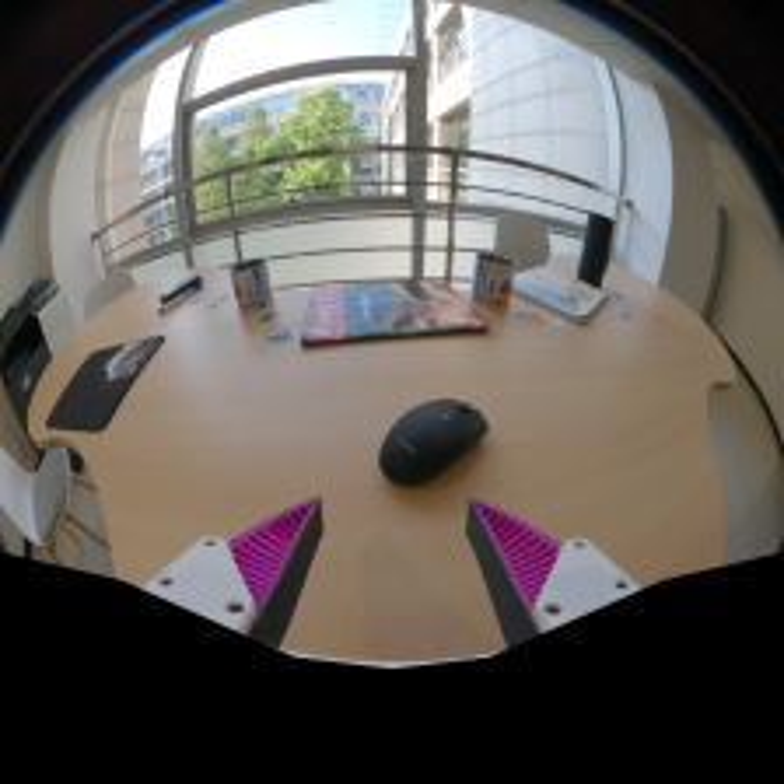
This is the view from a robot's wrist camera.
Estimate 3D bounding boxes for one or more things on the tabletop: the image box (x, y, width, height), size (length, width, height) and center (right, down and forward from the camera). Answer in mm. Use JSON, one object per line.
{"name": "black computer mouse", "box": [378, 399, 112, 87], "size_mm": [98, 53, 38], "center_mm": [35, 45, 263]}

